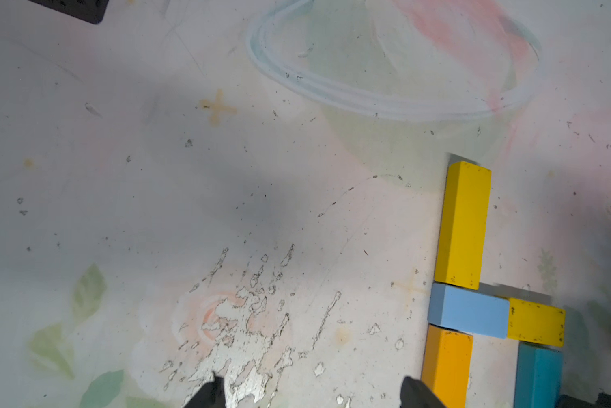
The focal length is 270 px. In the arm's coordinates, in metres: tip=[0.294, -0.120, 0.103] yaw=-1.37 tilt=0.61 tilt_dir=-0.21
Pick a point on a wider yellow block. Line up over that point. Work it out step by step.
Wider yellow block: pixel (536, 322)
Where the gripper would land: (276, 320)
Offset right in the image ≈ 0.205 m
Offset up in the image ≈ -0.010 m
Image right, in the arm's axes = (cos(yaw), sin(yaw)) = (cos(-1.37), sin(-1.37)) = (0.199, -0.980)
Image up, in the arm's axes = (-sin(yaw), cos(yaw)) = (0.980, 0.199)
Move = offset right * image right + offset up * image up = 0.205 * (0.199, -0.980) + (-0.010) * (0.980, 0.199) = (0.031, -0.203) m
Target = tip + move = (0.294, -0.120) + (0.031, -0.203) = (0.325, -0.323) m
Length of the move = sqrt(0.031^2 + (-0.203)^2) = 0.205 m
Already lined up (within 0.02 m)? 0.205 >= 0.02, so no
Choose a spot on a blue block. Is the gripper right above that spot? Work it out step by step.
Blue block: pixel (463, 310)
Where the gripper would land: (276, 320)
Offset right in the image ≈ 0.135 m
Offset up in the image ≈ 0.002 m
Image right, in the arm's axes = (cos(yaw), sin(yaw)) = (cos(-1.37), sin(-1.37)) = (0.199, -0.980)
Image up, in the arm's axes = (-sin(yaw), cos(yaw)) = (0.980, 0.199)
Move = offset right * image right + offset up * image up = 0.135 * (0.199, -0.980) + 0.002 * (0.980, 0.199) = (0.029, -0.132) m
Target = tip + move = (0.294, -0.120) + (0.029, -0.132) = (0.323, -0.252) m
Length of the move = sqrt(0.029^2 + (-0.132)^2) = 0.135 m
Lined up (within 0.02 m)? 0.135 >= 0.02, so no
